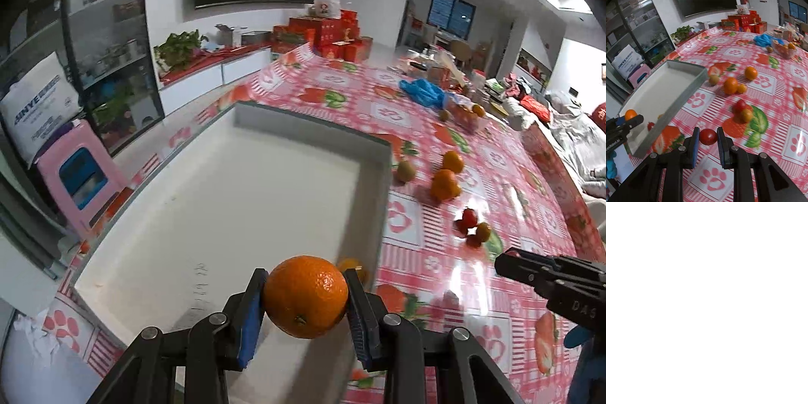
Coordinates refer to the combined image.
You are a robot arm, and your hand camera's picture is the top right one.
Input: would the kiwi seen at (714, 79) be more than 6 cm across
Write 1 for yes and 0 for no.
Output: 0
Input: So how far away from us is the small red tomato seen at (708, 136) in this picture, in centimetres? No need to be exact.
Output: 11 cm or so.
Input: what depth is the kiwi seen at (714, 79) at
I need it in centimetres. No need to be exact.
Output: Its depth is about 23 cm.
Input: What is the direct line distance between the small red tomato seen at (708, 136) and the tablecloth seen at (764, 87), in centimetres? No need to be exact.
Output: About 19 cm.
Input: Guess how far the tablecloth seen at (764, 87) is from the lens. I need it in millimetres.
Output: Depth: 201 mm.
